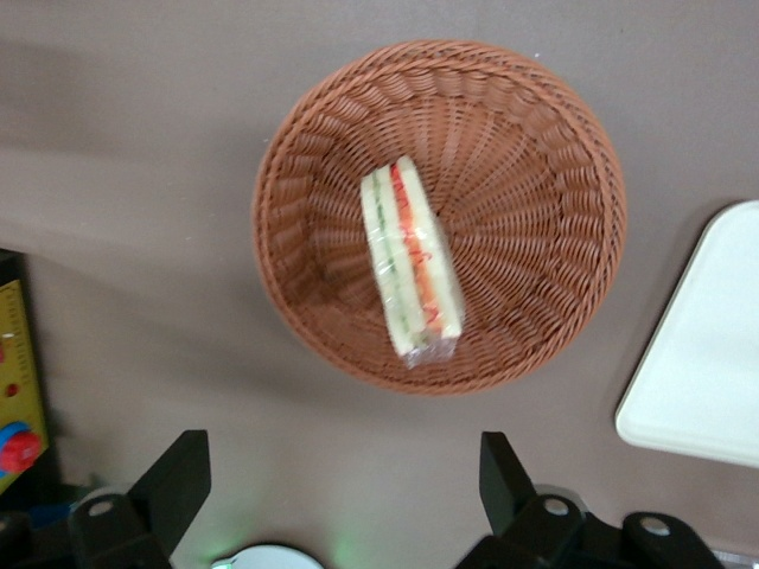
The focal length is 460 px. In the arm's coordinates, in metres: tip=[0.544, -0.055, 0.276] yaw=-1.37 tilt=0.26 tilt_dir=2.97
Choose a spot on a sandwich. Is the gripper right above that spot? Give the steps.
Sandwich: at (412, 264)
Going straight down, the gripper lands at: (388, 259)
Error right in the picture ≈ 0.017 m
Error up in the picture ≈ -0.001 m
Picture right, in the arm's axes = (cos(yaw), sin(yaw)) = (cos(-1.37), sin(-1.37)) = (0.199, -0.980)
Picture up, in the arm's axes = (-sin(yaw), cos(yaw)) = (0.980, 0.199)
Move = error right × picture right + error up × picture up = 0.017 × (0.199, -0.980) + (-0.001) × (0.980, 0.199) = (0.002, -0.017) m
New position = tip + move = (0.544, -0.055) + (0.002, -0.017) = (0.546, -0.072) m
Distance to move = √(0.002² + (-0.017)²) = 0.017 m
Lined up (within 0.02 m)? 0.017 < 0.02, so yes
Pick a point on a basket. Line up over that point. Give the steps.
Basket: at (522, 132)
Going straight down, the gripper lands at: (388, 259)
Error right in the picture ≈ 0.102 m
Error up in the picture ≈ 0.084 m
Picture right, in the arm's axes = (cos(yaw), sin(yaw)) = (cos(-1.37), sin(-1.37)) = (0.199, -0.980)
Picture up, in the arm's axes = (-sin(yaw), cos(yaw)) = (0.980, 0.199)
Move = error right × picture right + error up × picture up = 0.102 × (0.199, -0.980) + 0.084 × (0.980, 0.199) = (0.103, -0.083) m
New position = tip + move = (0.544, -0.055) + (0.103, -0.083) = (0.647, -0.138) m
Distance to move = √(0.103² + (-0.083)²) = 0.132 m
Lined up already (within 0.02 m)? 0.132 ≥ 0.02, so no
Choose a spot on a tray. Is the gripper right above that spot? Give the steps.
Tray: at (700, 369)
Going straight down, the gripper lands at: (388, 259)
Error right in the picture ≈ 0.303 m
Error up in the picture ≈ -0.141 m
Picture right, in the arm's axes = (cos(yaw), sin(yaw)) = (cos(-1.37), sin(-1.37)) = (0.199, -0.980)
Picture up, in the arm's axes = (-sin(yaw), cos(yaw)) = (0.980, 0.199)
Move = error right × picture right + error up × picture up = 0.303 × (0.199, -0.980) + (-0.141) × (0.980, 0.199) = (-0.078, -0.325) m
New position = tip + move = (0.544, -0.055) + (-0.078, -0.325) = (0.466, -0.380) m
Distance to move = √((-0.078)² + (-0.325)²) = 0.334 m
Lined up (within 0.02 m)? 0.334 ≥ 0.02, so no
